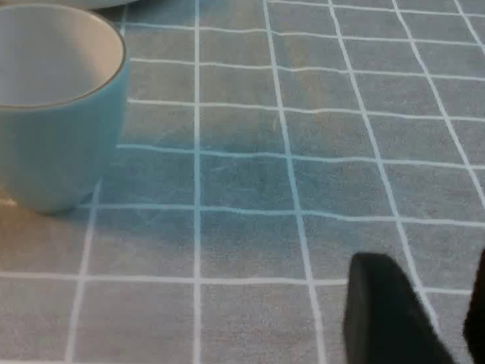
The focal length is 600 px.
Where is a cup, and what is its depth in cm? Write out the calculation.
Position in the image: (32, 59)
Edges: (16, 5), (67, 208)
Size in the image = sqrt((67 - 16)^2 + (208 - 5)^2) = 209 px
Real size: about 9.0 cm
Depth = focal length * real size / size in the image = 600 * 9.0 / 209 = 25.8 cm
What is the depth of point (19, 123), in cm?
21.7
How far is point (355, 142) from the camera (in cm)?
32.8
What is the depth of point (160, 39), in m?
0.38
